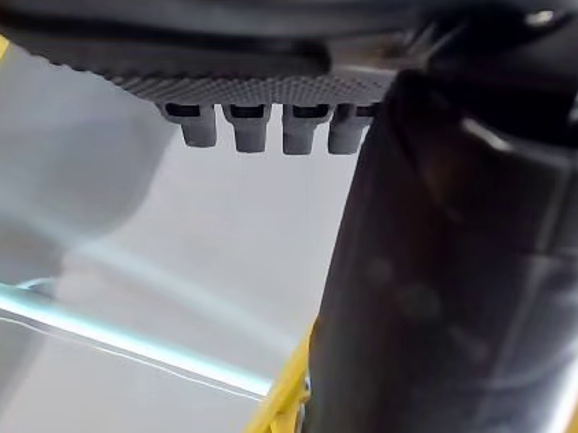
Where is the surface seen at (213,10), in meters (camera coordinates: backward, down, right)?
(-0.046, -0.024, -0.009)

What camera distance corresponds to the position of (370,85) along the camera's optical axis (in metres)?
0.066

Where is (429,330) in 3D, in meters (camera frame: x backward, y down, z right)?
(-0.051, 0.014, 0.017)

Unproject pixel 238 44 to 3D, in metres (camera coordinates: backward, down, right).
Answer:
(-0.052, -0.022, -0.006)

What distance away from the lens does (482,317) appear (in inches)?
1.89

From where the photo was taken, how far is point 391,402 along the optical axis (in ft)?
0.186

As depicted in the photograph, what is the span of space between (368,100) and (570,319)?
4.8cm

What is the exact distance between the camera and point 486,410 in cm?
5.3

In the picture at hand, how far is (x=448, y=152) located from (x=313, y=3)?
2.2cm

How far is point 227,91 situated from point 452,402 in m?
0.060

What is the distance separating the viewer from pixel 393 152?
5.2 cm

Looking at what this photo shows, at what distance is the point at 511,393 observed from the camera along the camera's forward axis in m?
0.051

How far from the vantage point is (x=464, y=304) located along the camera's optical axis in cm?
4.8

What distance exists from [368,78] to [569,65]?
25 mm

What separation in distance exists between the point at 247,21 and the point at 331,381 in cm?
5.4

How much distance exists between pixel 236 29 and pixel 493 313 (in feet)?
0.146

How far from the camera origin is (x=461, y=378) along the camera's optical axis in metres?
0.051

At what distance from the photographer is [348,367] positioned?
0.062m
